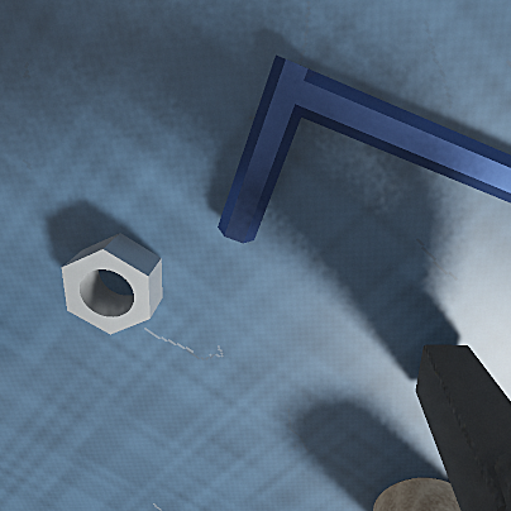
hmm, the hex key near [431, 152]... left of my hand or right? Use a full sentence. To reach the hex key near [431, 152], the hand has to go right.
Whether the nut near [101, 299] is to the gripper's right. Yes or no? No
